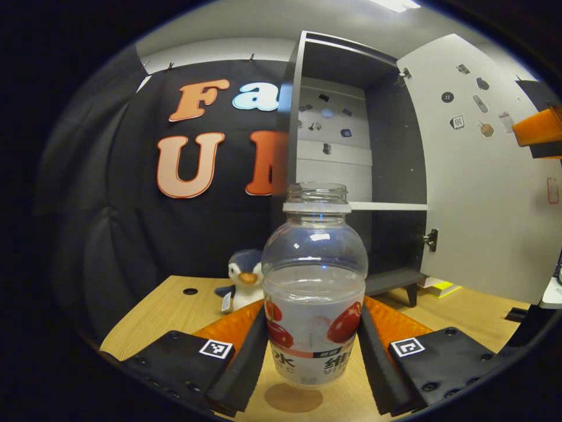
The point at x=386, y=261 appears at a camera distance of 0.503 m.
The z-distance from the camera to the small penguin toy at x=242, y=278 is 0.365 m.
Measured from the camera, the grey cabinet at x=348, y=146 is 0.625 m away.
